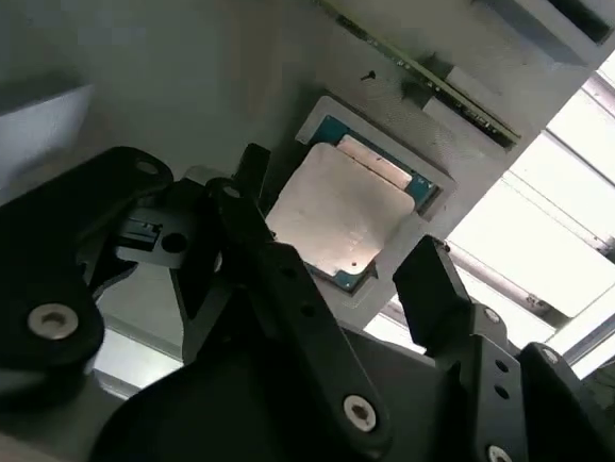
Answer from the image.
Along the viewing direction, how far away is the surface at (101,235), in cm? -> Somewhere near 8.3 centimeters.
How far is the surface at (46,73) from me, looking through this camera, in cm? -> About 14.3 centimeters from the camera.
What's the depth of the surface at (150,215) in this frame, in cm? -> About 9.7 centimeters.
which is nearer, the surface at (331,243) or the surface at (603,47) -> The surface at (603,47) is in front.
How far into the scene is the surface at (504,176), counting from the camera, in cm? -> The camera is 16.4 centimeters from the surface at (504,176).
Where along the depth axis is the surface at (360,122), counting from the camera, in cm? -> Maybe 13.8 centimeters.
